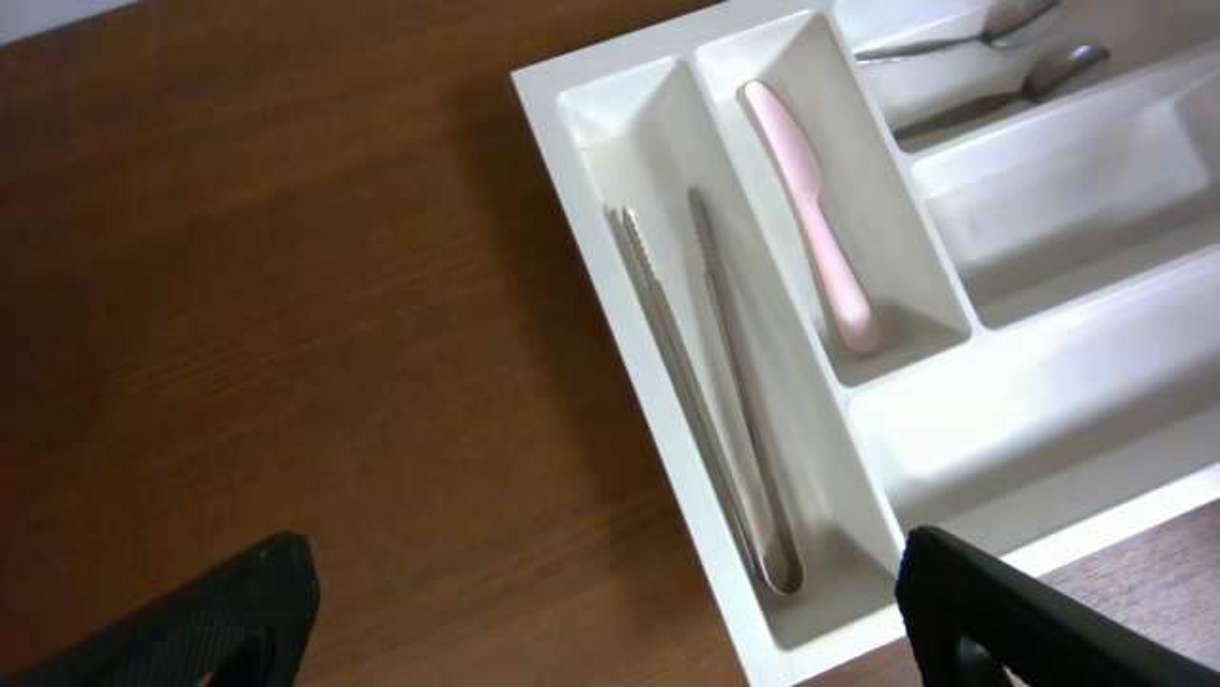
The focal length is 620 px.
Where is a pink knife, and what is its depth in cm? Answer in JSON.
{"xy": [786, 140], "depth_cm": 37.2}
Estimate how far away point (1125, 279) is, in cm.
32.5
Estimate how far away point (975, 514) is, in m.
0.34
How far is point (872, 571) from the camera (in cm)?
31.4
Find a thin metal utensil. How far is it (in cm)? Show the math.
Pixel: (776, 579)
Endpoints: (606, 210), (788, 594)
Span in the image = sqrt((788 - 606)^2 + (594 - 210)^2) = 425 px
Real span: about 23.9 cm
Distance from the camera = focal length * real span / span in the image = 620 * 23.9 / 425 = 34.9 cm
